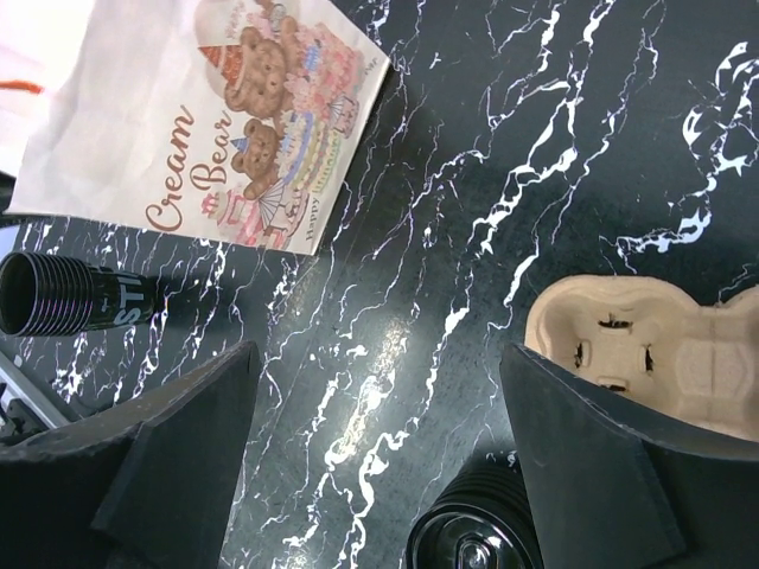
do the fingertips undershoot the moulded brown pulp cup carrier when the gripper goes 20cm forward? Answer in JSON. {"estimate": false}
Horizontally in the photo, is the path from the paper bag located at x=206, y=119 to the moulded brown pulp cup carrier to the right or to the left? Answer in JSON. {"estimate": "right"}
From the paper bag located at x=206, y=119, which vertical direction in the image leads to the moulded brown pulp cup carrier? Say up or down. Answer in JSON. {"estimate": "down"}
